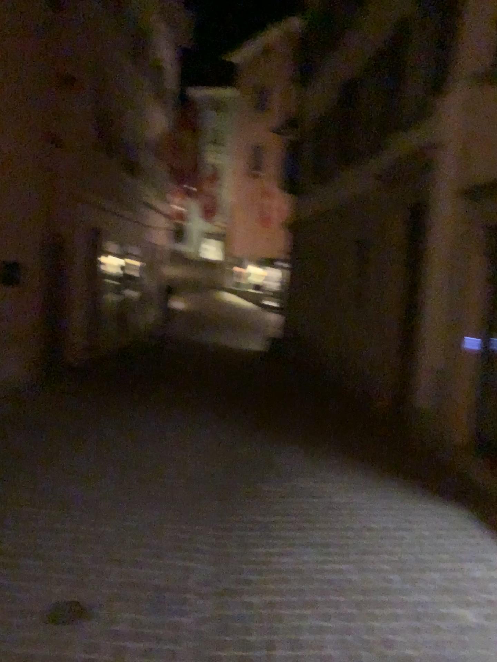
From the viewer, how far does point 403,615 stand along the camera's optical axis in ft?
8.81

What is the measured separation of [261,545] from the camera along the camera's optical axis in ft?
11.1

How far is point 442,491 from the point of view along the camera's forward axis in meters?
4.30

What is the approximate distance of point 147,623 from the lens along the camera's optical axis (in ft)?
8.44

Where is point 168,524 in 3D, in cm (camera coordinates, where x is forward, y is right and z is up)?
(362, -52, -131)

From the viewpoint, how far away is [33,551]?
10.4ft

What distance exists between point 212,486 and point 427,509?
5.26 feet

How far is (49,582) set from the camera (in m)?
2.86

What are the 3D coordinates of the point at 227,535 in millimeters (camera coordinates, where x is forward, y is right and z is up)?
(3512, -125, -1340)

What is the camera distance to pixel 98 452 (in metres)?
4.90

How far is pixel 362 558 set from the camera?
322 centimetres

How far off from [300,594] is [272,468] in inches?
76.5

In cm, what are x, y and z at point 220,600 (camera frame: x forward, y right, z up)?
(280, -14, -139)

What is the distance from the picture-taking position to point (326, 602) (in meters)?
2.79
